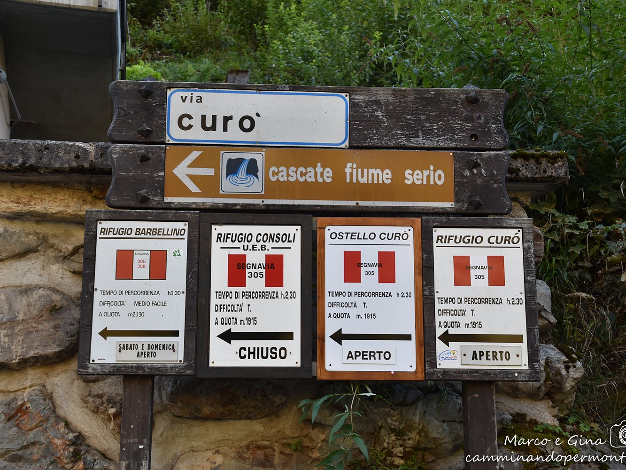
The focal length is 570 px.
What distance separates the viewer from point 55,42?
5.18 metres

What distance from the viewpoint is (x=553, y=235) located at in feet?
13.0

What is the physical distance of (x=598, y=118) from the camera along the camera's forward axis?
421 cm

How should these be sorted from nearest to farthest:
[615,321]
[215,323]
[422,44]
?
1. [215,323]
2. [615,321]
3. [422,44]

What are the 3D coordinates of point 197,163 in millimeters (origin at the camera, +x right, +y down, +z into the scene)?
(-589, -361, 2866)

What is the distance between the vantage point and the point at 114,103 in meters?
2.91

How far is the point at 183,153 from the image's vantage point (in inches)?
113

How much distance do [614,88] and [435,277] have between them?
2655mm

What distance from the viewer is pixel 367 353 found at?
2.77 m

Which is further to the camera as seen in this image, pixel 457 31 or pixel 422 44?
pixel 422 44

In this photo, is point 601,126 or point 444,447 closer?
point 444,447

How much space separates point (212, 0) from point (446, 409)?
37.5 feet

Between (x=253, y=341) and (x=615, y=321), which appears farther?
(x=615, y=321)

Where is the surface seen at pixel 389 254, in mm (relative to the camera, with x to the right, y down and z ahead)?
(384, 100, 2850)

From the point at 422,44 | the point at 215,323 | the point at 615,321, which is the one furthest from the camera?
the point at 422,44

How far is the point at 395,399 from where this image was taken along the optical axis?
3.07m

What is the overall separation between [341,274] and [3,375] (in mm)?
1857

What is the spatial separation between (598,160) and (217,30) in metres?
8.04

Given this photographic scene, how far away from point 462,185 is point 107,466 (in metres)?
2.33

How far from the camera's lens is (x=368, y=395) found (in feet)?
9.49

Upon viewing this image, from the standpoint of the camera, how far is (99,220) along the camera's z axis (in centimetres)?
276

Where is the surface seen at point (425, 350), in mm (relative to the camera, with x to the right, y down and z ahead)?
(549, 565, 2782)

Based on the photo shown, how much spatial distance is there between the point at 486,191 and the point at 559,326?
1.29m
